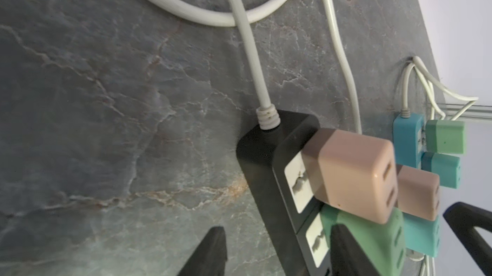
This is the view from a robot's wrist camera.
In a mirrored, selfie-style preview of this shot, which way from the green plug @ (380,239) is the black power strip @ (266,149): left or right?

right

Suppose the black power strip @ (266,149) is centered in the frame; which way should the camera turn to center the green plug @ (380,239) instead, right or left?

right

